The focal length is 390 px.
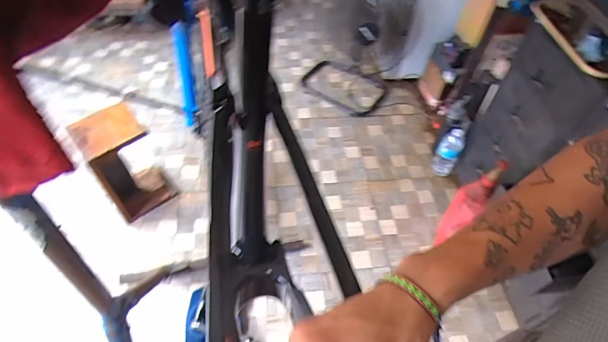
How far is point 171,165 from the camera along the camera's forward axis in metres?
1.68

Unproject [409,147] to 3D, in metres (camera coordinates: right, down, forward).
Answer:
(0.504, -0.114, 1.860)

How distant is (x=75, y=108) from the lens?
71.60 inches

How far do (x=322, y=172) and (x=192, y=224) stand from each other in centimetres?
59.2

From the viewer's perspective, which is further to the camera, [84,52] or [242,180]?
[84,52]

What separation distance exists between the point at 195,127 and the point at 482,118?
1.11 metres

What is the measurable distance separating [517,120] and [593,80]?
33.9 cm

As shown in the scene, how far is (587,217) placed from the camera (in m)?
0.32

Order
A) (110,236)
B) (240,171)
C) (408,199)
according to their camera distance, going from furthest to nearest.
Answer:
(408,199)
(110,236)
(240,171)

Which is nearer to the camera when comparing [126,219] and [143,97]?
[126,219]

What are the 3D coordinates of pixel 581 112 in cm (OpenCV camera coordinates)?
(72.3, -15.3, 101.4)

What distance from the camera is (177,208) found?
153.2cm

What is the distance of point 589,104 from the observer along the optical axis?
0.99 meters

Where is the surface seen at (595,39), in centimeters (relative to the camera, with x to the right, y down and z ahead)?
(76.2, -34.5, 101.8)

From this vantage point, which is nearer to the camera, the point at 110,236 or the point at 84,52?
the point at 110,236

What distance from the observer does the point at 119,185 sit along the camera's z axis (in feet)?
4.51

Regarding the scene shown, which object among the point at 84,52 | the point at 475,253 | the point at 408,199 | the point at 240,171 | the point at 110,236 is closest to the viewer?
the point at 475,253

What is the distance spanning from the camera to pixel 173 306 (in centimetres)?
139.0

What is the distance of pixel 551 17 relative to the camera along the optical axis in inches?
43.80

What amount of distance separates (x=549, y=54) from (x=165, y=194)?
1.41 metres

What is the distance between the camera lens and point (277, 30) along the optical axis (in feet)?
7.48

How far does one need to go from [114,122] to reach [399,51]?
4.323 ft

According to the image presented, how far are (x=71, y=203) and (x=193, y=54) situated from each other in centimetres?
84.6
